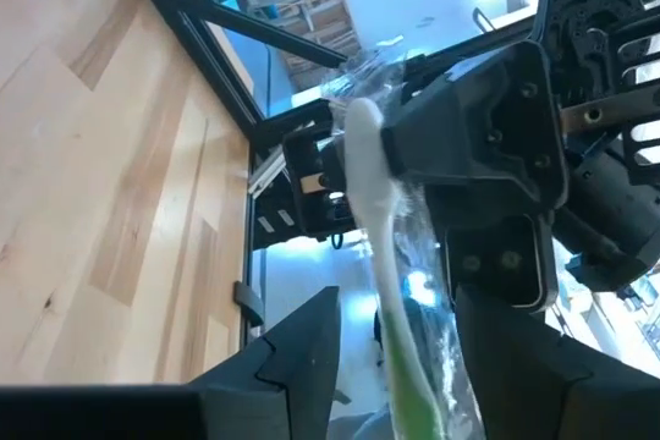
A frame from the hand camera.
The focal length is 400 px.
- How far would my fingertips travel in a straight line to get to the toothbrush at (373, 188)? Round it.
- Roughly 3 centimetres.
